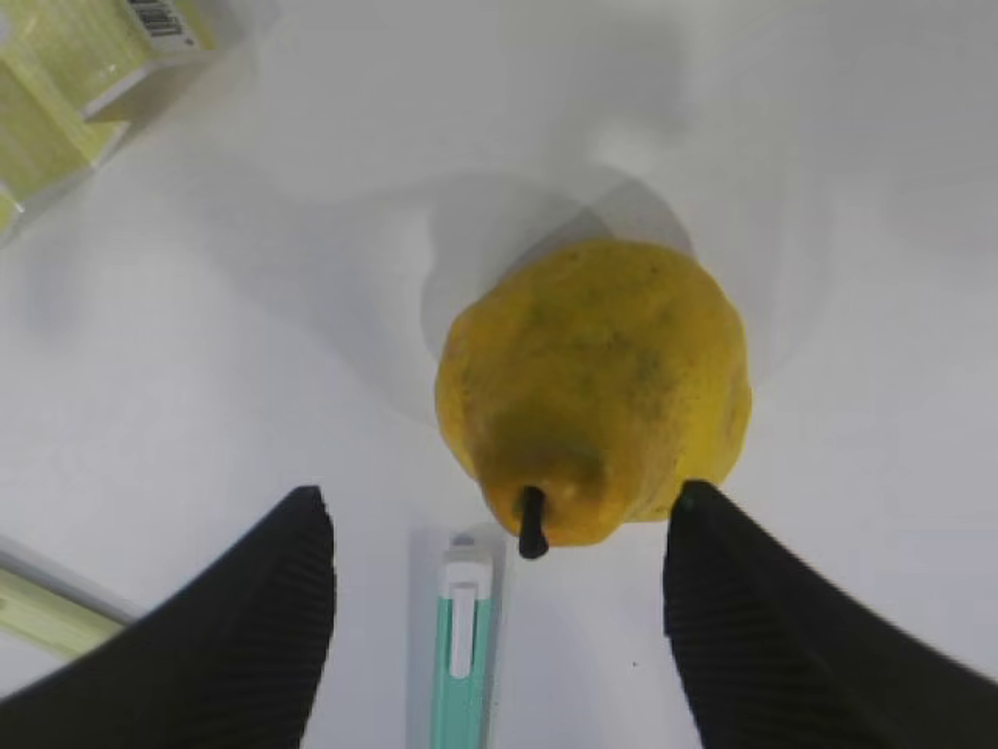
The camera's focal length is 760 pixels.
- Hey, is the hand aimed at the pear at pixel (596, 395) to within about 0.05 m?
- yes
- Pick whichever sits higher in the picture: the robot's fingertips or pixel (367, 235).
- pixel (367, 235)
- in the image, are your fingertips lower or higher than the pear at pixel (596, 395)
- lower
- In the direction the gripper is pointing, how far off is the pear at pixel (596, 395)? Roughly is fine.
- 0.03 m
